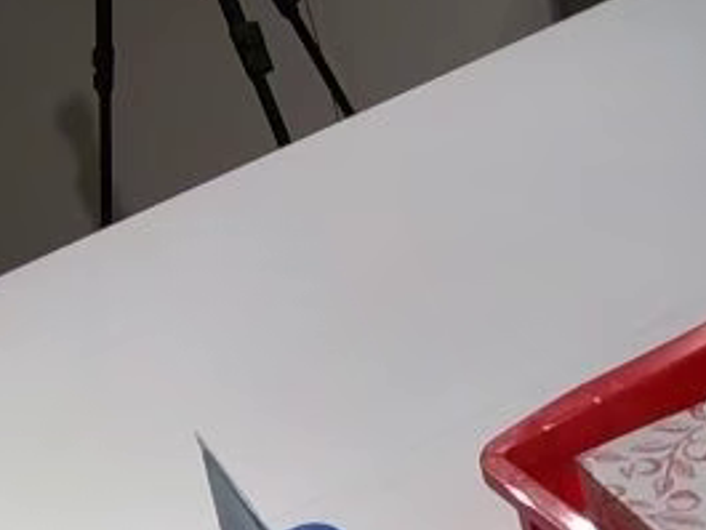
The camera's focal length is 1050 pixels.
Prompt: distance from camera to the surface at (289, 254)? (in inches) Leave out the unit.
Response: 27.7

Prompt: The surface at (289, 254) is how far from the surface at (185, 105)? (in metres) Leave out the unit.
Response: 1.040

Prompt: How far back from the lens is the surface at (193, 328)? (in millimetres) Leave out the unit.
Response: 652

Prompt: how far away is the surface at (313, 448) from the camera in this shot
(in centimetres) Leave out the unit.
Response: 51.9

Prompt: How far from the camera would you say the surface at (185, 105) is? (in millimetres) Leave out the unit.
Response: 1687

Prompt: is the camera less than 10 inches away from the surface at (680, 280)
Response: no

